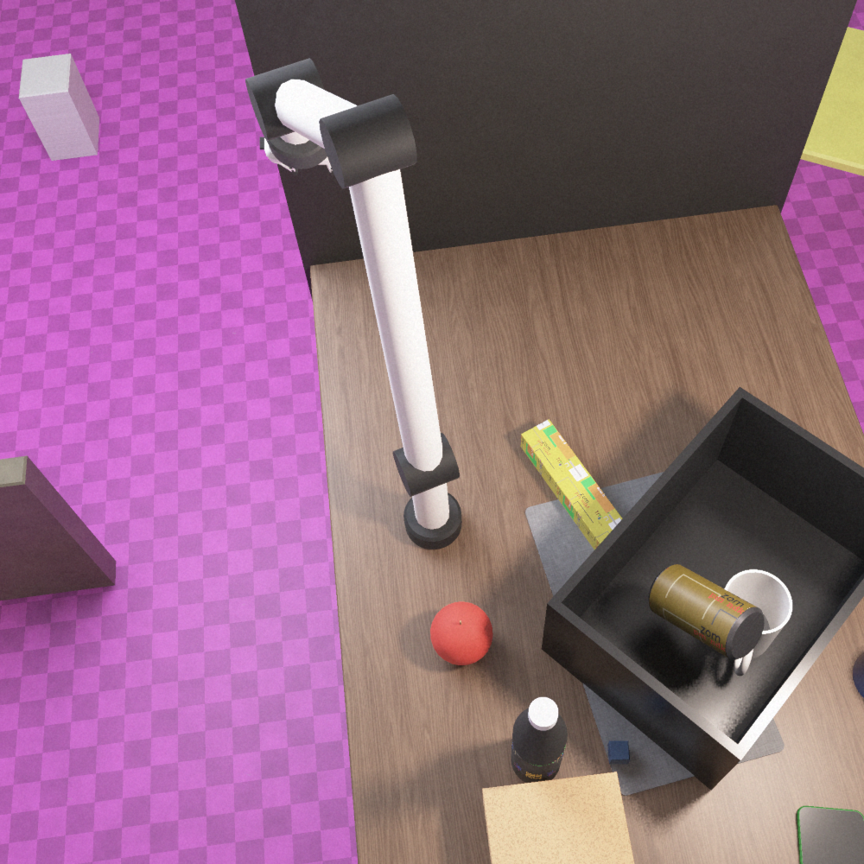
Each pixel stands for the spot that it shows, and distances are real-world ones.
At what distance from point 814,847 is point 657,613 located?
1.028 feet

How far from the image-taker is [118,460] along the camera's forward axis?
2467mm

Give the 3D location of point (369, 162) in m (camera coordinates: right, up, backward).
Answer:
(-0.051, 0.218, -0.840)

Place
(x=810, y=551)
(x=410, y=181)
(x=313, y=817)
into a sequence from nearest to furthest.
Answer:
(x=810, y=551)
(x=410, y=181)
(x=313, y=817)

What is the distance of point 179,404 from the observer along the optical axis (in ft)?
8.317

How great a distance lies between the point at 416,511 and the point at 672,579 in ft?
1.103

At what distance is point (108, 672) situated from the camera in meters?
2.215

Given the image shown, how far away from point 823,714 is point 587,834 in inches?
13.53

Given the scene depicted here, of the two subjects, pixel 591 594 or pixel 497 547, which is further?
pixel 497 547

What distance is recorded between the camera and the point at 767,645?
1.270 metres

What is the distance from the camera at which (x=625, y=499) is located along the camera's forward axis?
1.416 meters

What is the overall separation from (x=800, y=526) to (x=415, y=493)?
0.532m

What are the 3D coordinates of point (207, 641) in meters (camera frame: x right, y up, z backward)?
(-0.484, -0.453, -2.237)

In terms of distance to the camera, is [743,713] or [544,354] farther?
[544,354]

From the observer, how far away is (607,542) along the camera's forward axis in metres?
1.208

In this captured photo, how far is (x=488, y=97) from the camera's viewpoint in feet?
4.555

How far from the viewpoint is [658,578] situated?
1226 mm
